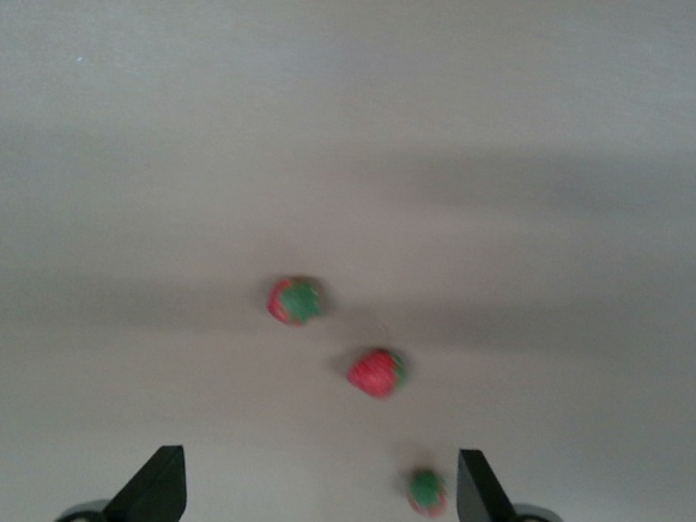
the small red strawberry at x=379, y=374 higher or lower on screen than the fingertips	Higher.
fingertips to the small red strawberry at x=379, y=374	14.3 cm.
